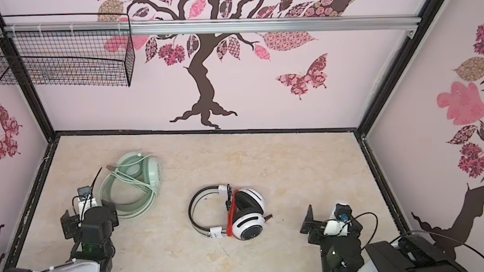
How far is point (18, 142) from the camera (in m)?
1.055
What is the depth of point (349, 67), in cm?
109.4
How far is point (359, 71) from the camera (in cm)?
111.7
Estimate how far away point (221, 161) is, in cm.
115.1
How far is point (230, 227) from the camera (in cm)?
91.5
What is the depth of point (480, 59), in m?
0.775
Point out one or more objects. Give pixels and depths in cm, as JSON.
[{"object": "mint green over-ear headphones", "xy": [132, 187], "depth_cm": 106.4}, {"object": "white black over-ear headphones", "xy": [247, 216], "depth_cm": 89.9}, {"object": "red headphone cable", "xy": [232, 202], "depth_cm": 95.2}, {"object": "black wire basket", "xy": [95, 49], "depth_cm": 95.9}]
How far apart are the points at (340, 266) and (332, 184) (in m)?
0.432
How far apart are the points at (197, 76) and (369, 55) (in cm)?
56.7
